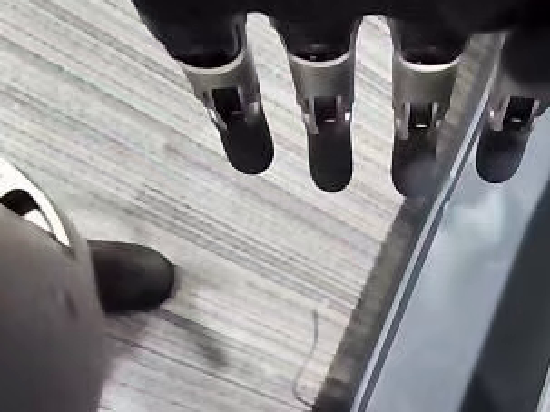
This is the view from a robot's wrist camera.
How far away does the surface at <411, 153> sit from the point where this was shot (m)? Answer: Depth: 0.160 meters.
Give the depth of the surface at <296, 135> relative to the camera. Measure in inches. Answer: Roughly 25.6 inches from the viewpoint.
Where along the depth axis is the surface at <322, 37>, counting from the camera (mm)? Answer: That's 119 millimeters.
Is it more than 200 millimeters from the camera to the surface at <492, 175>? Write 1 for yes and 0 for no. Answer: 0
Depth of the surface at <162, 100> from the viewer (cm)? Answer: I'd say 62.8 centimeters.
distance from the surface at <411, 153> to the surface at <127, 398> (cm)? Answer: Close to 49.1 centimeters.
